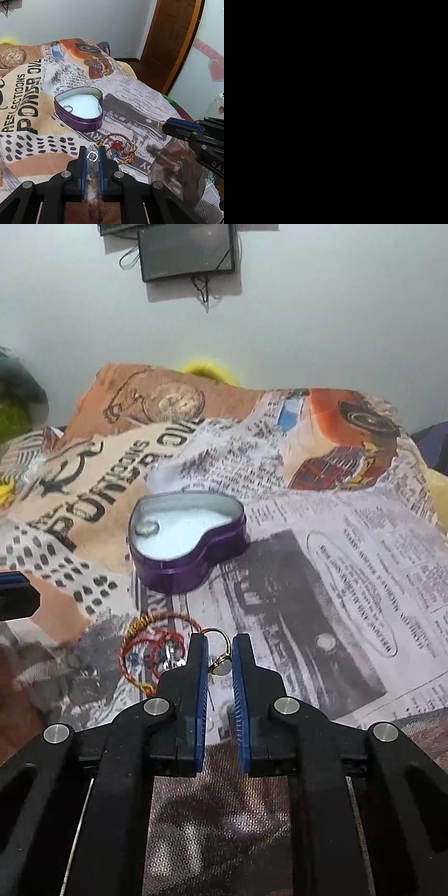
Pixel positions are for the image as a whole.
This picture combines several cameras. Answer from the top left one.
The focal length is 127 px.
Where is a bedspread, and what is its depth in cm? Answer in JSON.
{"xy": [10, 129], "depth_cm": 17.7}
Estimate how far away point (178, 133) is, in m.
0.132
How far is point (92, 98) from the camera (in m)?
0.265
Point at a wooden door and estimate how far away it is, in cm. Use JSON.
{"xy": [173, 26], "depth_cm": 118.4}
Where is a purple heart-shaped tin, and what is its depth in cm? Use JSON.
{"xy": [80, 123], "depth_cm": 21.6}
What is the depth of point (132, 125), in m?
0.246
